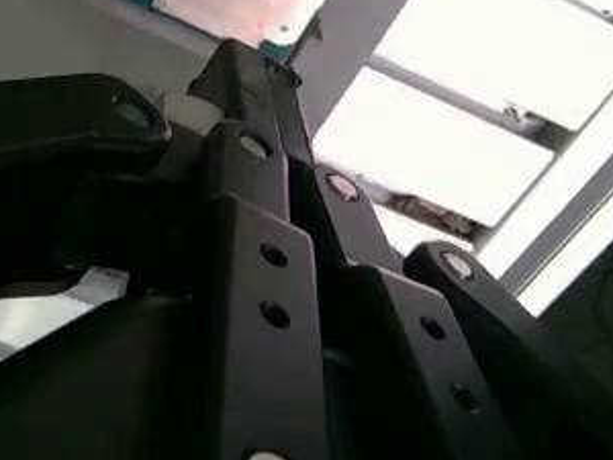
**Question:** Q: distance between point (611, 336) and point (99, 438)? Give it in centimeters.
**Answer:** 157.0 cm

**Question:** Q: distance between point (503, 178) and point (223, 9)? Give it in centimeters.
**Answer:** 10.8 cm

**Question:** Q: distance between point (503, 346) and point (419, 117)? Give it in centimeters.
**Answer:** 13.4 cm

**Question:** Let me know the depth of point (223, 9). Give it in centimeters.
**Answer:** 18.9 cm

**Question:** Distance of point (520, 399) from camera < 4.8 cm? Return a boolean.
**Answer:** false

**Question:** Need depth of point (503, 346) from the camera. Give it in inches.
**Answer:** 4.4 in

